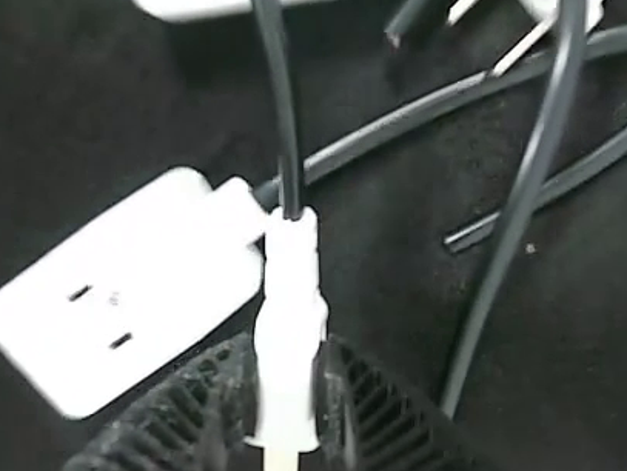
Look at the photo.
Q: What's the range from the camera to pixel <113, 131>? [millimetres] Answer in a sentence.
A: The range from the camera to pixel <113, 131> is 141 mm.
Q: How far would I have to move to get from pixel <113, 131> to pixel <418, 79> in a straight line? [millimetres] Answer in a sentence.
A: Pixel <418, 79> lies at a distance from pixel <113, 131> of about 61 mm.
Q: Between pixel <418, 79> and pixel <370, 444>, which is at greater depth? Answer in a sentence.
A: Of the pair pixel <418, 79> and pixel <370, 444>, the one farther out is pixel <418, 79>.
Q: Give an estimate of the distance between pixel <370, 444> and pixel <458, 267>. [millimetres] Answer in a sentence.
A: The straight-line distance between pixel <370, 444> and pixel <458, 267> is 56 mm.
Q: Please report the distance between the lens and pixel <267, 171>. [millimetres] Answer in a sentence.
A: The scene depth at pixel <267, 171> is 142 mm.
